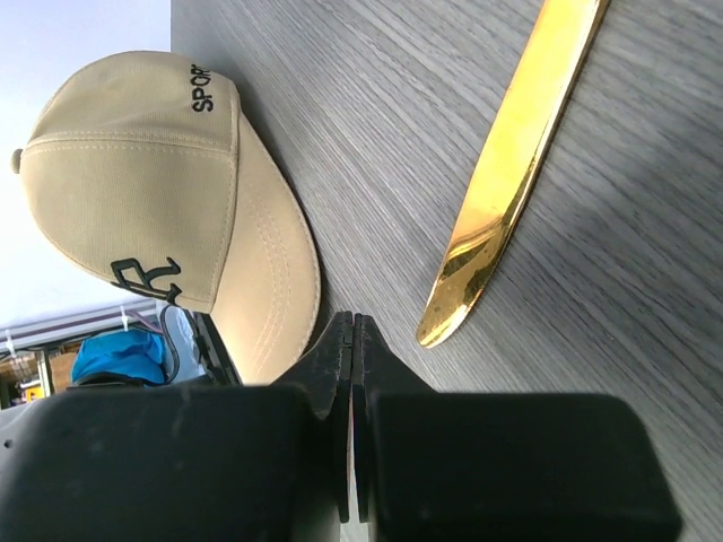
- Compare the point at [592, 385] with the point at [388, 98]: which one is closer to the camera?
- the point at [592, 385]
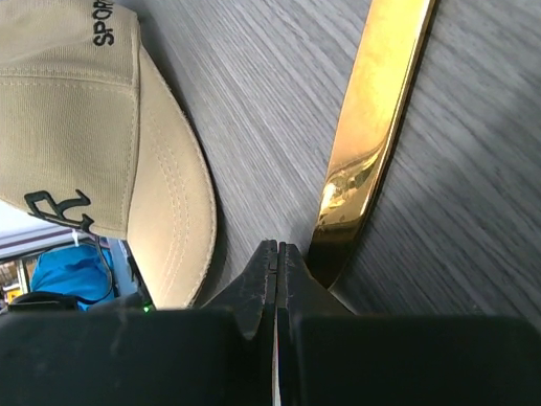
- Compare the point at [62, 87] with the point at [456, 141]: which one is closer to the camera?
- the point at [456, 141]
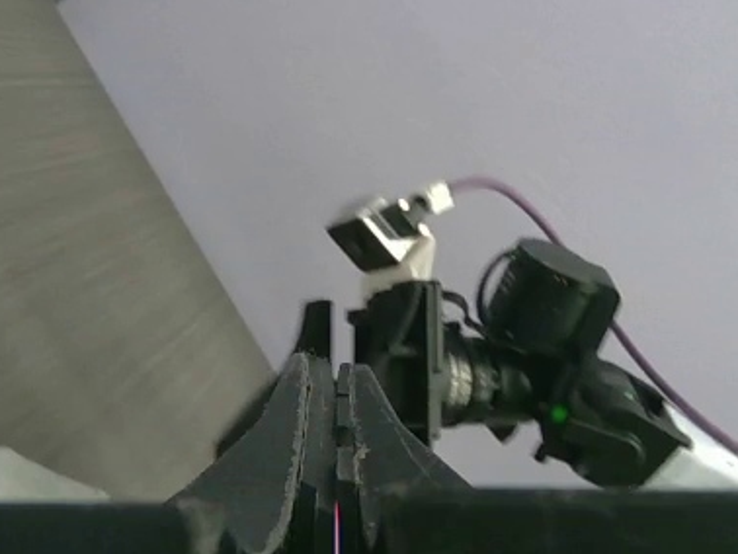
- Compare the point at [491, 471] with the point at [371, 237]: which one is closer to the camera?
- the point at [371, 237]
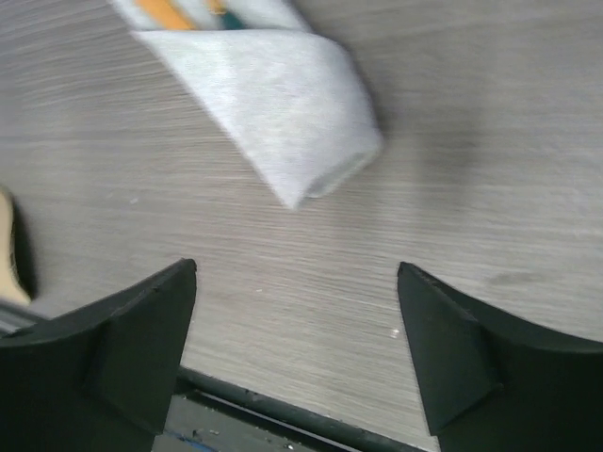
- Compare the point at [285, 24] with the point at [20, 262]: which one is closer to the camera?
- the point at [285, 24]
